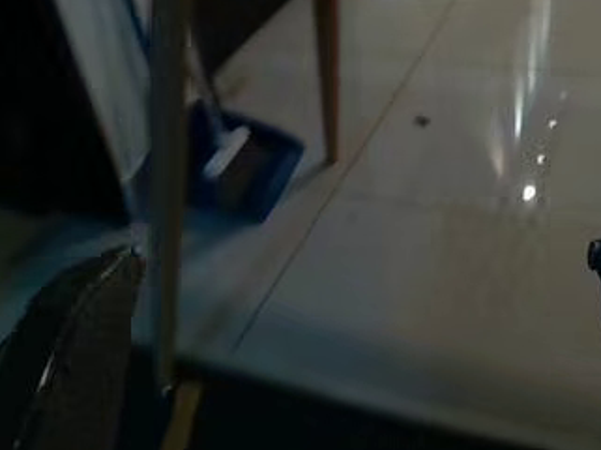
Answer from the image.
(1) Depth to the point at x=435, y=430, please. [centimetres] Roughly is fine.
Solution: about 98 centimetres
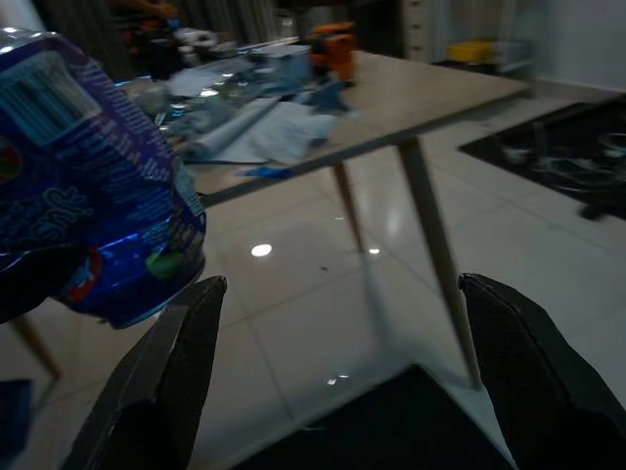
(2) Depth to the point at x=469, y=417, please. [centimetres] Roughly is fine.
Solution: about 83 centimetres
